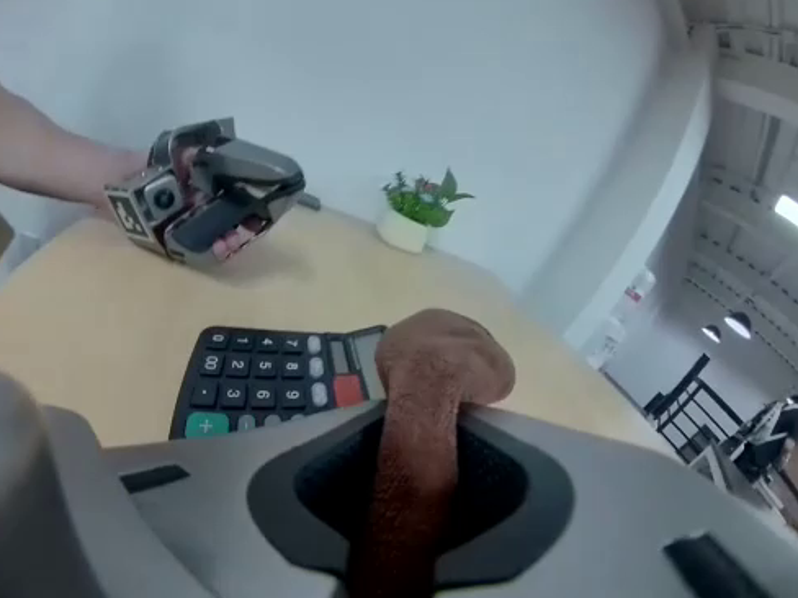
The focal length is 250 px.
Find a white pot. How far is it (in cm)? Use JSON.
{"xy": [398, 231], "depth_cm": 58.2}
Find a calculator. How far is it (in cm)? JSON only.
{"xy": [249, 379], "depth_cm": 12.7}
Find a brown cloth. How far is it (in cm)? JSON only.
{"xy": [427, 370], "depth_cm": 9.6}
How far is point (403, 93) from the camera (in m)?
0.54
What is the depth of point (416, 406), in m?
0.08
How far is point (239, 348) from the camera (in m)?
0.14
